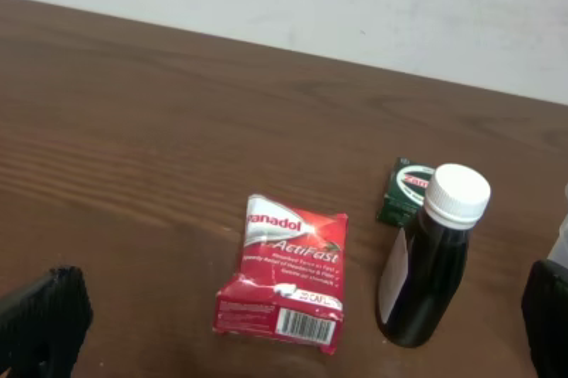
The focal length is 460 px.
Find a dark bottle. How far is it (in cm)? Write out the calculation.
Position in the image: (425, 264)
Opposite edges: (395, 241), (463, 268)
Size in the image = √((463 − 395)² + (268 − 241)²) = 73 px
Actual size ≈ 4.0 cm
Depth = focal length × actual size / size in the image = 460 × 4.0 / 73 = 25.2 cm
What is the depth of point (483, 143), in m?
0.50
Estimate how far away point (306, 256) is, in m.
0.27
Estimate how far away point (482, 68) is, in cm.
60.1
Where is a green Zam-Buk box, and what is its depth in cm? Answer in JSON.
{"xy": [410, 179], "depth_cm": 37.1}
